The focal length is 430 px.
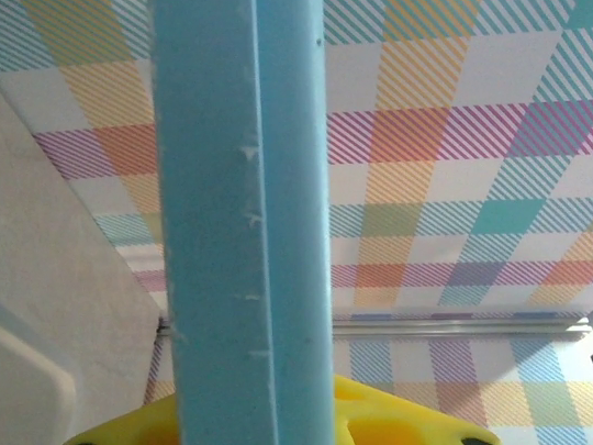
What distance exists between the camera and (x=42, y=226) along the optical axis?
540 mm

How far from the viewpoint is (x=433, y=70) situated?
47.3 centimetres

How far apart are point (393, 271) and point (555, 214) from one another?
0.276 m

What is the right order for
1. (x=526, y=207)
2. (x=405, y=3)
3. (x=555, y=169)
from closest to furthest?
(x=405, y=3)
(x=555, y=169)
(x=526, y=207)

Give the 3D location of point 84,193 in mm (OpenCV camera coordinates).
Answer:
(-318, -43, 627)

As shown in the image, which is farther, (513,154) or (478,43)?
(513,154)

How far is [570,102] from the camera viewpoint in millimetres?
508

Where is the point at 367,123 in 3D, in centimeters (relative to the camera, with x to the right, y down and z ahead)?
(8.5, -11.9, 53.0)

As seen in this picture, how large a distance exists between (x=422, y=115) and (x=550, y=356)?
2.383 ft

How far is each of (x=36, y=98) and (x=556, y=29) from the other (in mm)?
562

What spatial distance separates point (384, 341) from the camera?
98.8 cm

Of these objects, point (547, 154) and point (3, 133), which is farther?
point (547, 154)

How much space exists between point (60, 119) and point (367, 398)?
1.820 feet

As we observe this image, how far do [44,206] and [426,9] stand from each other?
504 mm

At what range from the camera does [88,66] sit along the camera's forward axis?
18.02 inches

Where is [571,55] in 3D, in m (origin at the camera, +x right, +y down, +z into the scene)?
(0.282, -0.171, 0.460)

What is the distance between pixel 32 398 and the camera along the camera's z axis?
0.981ft

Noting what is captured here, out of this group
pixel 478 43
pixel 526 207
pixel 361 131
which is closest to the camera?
pixel 478 43

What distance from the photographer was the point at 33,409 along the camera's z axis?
298 millimetres

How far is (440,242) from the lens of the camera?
2.418ft

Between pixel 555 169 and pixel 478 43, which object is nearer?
pixel 478 43

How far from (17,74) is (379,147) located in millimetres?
435

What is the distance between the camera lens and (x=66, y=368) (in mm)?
300
